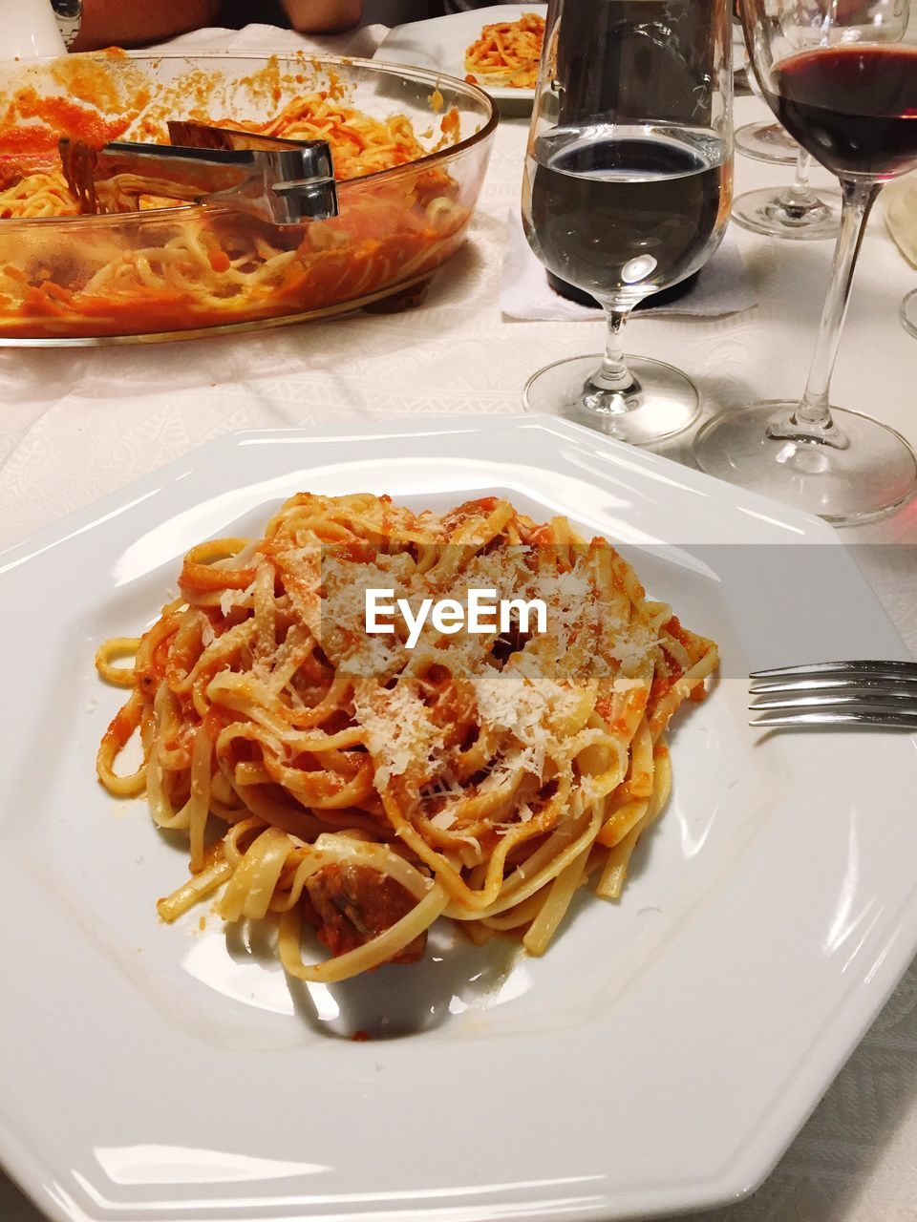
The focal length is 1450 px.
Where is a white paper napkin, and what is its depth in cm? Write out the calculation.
Pixel: (551, 305)
Endpoints: (501, 282), (752, 288)
Size in pixels = √((752 - 501)² + (288 - 282)²) = 251 px
Actual size ≈ 11.0 cm
Distance = focal length · actual size / size in pixels = 1450 · 11.0 / 251 = 63.5 cm
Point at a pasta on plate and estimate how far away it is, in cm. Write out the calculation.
Pixel: (400, 728)
Endpoints: (101, 748), (703, 689)
Size in pixels = √((703 - 101)² + (748 - 689)²) = 605 px
Actual size ≈ 17.0 cm
Distance = focal length · actual size / size in pixels = 1450 · 17.0 / 605 = 40.7 cm
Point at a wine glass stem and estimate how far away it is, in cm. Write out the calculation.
Pixel: (837, 305)
Endpoints: (810, 429), (861, 182)
Size in pixels = √((861 - 810)² + (429 - 182)²) = 252 px
Actual size ≈ 8.8 cm
Distance = focal length · actual size / size in pixels = 1450 · 8.8 / 252 = 50.6 cm
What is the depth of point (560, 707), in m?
0.399
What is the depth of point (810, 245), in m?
0.670
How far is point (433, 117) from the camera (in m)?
0.721
